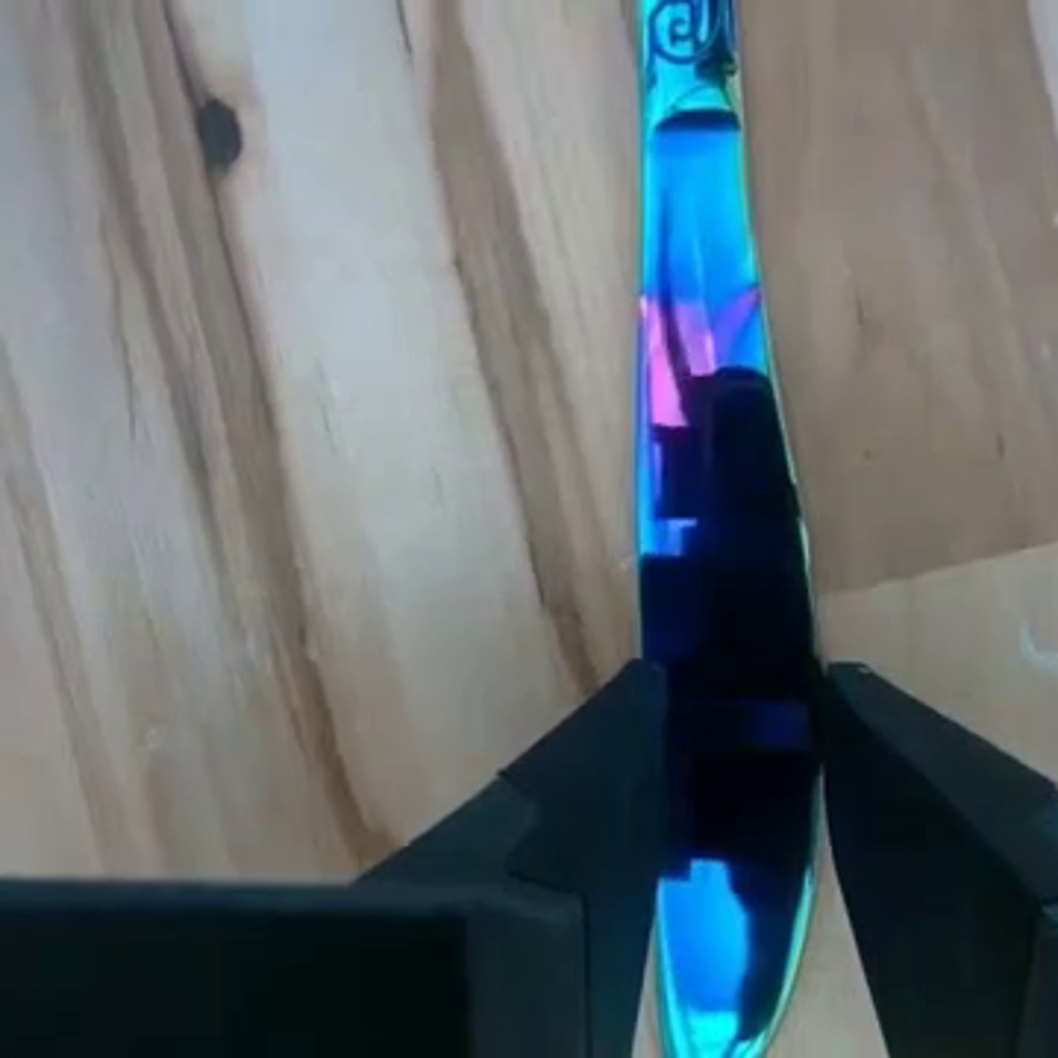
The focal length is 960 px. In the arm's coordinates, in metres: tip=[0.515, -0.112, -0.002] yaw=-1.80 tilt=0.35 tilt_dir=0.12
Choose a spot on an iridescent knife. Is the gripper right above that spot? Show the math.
Iridescent knife: pixel (709, 442)
Where the gripper would land: (740, 704)
Offset right in the picture ≈ -0.003 m
Offset up in the picture ≈ 0.029 m
Picture right, in the arm's axes = (cos(yaw), sin(yaw)) = (cos(-1.80), sin(-1.80)) = (-0.227, -0.974)
Picture up, in the arm's axes = (-sin(yaw), cos(yaw)) = (0.974, -0.227)
Move = offset right · picture right + offset up · picture up = -0.003 · (-0.227, -0.974) + 0.029 · (0.974, -0.227) = (0.029, -0.004) m
Goal = tip + move = (0.515, -0.112) + (0.029, -0.004) = (0.544, -0.116) m
Distance to move = √(0.029² + (-0.004)²) = 0.029 m
Lined up (within 0.02 m)? 0.029 ≥ 0.02, so no
